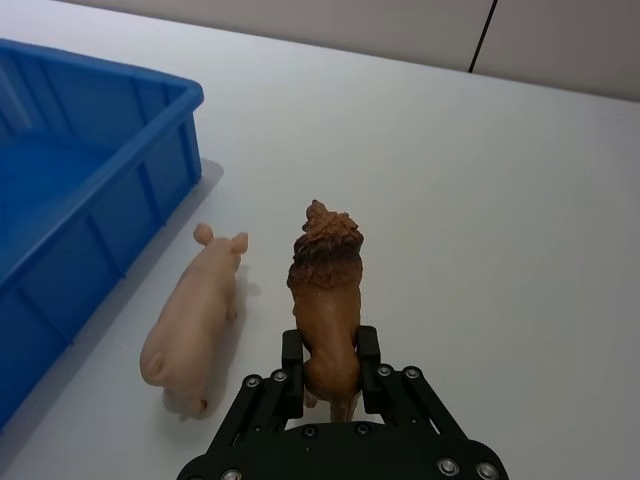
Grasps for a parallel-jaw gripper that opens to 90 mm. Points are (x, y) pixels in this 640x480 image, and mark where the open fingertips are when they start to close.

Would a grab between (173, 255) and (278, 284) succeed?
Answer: Yes

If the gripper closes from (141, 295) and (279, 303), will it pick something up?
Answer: Yes

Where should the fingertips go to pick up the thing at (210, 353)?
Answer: [[158, 313], [252, 325]]

